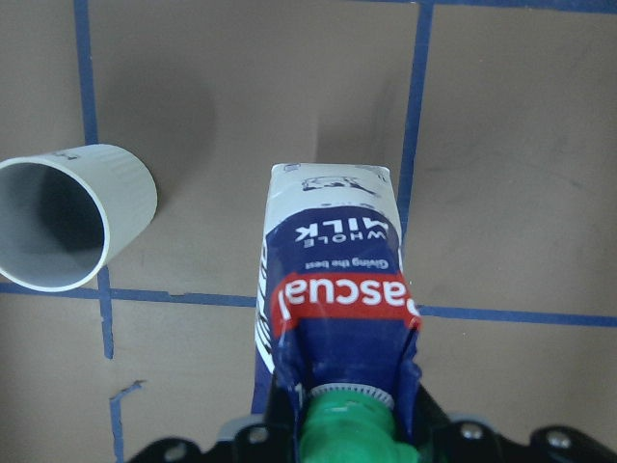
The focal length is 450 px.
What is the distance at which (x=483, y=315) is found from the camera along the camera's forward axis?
376mm

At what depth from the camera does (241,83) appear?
0.33 metres

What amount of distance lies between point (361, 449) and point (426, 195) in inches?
9.96

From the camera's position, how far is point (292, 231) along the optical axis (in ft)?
0.57

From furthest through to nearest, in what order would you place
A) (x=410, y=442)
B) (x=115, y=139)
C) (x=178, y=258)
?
1. (x=178, y=258)
2. (x=115, y=139)
3. (x=410, y=442)

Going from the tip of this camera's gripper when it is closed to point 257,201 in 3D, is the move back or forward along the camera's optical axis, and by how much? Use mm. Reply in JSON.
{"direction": "forward", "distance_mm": 192}

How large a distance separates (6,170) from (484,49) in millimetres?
320

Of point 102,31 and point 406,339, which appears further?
point 102,31

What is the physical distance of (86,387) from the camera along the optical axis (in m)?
0.41

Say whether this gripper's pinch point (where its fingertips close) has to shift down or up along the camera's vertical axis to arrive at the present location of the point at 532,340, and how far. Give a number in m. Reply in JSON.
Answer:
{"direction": "down", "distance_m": 0.036}

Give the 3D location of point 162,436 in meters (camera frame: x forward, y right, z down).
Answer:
(0.421, -0.144, 0.197)

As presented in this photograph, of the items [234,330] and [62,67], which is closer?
[62,67]

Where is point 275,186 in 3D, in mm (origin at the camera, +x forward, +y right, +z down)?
(226, -20, -21)

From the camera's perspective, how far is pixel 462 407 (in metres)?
0.40

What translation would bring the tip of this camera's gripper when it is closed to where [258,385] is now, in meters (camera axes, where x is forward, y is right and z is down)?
(0.034, -0.035, 0.008)

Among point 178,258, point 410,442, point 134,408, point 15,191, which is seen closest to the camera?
point 410,442

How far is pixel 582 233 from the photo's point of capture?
13.92 inches

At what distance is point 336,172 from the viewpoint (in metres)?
0.22

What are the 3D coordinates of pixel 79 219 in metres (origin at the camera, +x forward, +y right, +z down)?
(0.353, -0.186, -0.007)

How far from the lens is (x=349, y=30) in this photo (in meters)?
0.31

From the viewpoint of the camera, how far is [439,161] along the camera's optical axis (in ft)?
1.11

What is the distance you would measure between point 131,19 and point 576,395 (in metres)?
0.48

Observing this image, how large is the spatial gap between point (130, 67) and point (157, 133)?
5.0 centimetres

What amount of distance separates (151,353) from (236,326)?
0.269ft

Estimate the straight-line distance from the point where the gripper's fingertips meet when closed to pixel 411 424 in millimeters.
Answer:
34

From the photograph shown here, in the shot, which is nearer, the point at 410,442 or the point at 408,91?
the point at 410,442

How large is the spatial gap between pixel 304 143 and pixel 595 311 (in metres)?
0.28
